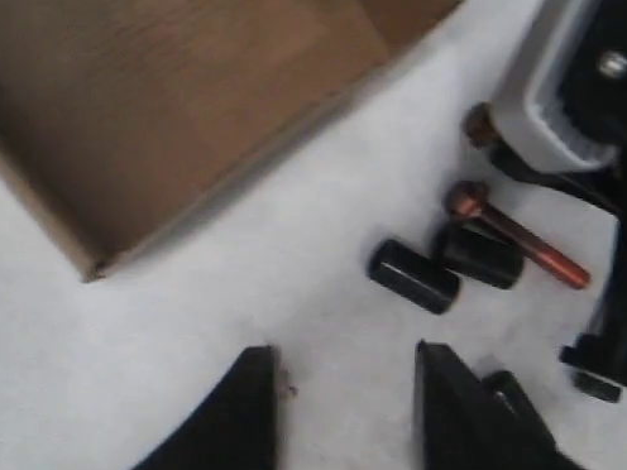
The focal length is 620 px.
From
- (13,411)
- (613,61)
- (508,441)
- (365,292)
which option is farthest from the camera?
(365,292)

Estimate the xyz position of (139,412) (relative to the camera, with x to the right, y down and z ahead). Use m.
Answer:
(-0.061, 0.063, 0.224)

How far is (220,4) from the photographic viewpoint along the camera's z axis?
0.24 meters

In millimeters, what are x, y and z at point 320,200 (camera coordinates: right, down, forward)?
(3, -14, 245)

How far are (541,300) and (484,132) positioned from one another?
79 mm

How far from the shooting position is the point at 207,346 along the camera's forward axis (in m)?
0.23

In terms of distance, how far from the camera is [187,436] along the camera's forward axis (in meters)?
0.08

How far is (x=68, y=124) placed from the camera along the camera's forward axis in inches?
8.75

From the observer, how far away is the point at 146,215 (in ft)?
0.74

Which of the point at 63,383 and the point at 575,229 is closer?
the point at 63,383

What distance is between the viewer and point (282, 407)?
237mm

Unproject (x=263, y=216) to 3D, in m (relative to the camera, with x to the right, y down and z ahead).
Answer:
(-0.019, -0.007, 0.239)

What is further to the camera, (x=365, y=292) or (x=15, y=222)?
(x=365, y=292)

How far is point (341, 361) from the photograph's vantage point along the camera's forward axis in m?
0.24

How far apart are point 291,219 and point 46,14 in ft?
0.37

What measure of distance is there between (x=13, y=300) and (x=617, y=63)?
7.73 inches

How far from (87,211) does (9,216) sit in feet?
0.08

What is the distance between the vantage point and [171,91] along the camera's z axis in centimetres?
23.2

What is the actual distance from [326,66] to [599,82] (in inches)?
5.66

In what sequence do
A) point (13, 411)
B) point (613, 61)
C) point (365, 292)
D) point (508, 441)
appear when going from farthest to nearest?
point (365, 292) > point (13, 411) > point (613, 61) > point (508, 441)

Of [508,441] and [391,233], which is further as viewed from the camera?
[391,233]

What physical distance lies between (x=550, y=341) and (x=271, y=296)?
124 mm

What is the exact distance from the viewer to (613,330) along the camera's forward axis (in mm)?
177
